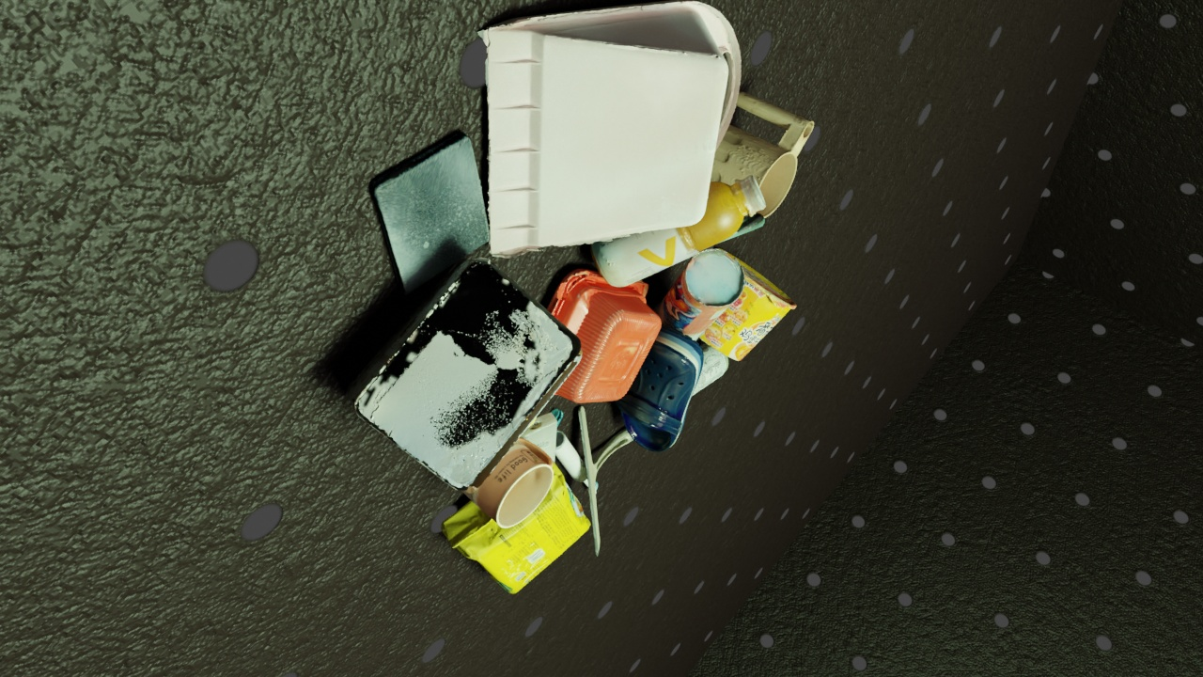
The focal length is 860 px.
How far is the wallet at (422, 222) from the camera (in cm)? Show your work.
Edge pixels: (416, 154), (453, 267)
Physical size across the view ≈ 10.1 cm
Apparent size = √((453 - 416)² + (267 - 154)²) = 119 px
Depth = focal length × physical size / apparent size = 860 × 10.1 / 119 = 73.0 cm
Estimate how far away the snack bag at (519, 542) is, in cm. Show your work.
Edge pixels: (462, 555), (562, 472)
Physical size across the view ≈ 16.7 cm
Apparent size = √((562 - 462)² + (555 - 472)²) = 130 px
Depth = focal length × physical size / apparent size = 860 × 16.7 / 130 = 110.5 cm
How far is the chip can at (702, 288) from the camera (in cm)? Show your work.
Edge pixels: (729, 254), (678, 332)
Physical size across the view ≈ 11.4 cm
Apparent size = √((729 - 678)² + (332 - 254)²) = 93 px
Depth = focal length × physical size / apparent size = 860 × 11.4 / 93 = 105.4 cm
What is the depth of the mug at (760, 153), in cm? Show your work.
Edge pixels: (801, 117), (761, 217)
Physical size across the view ≈ 12.6 cm
Apparent size = √((801 - 761)² + (217 - 117)²) = 108 px
Depth = focal length × physical size / apparent size = 860 × 12.6 / 108 = 100.3 cm
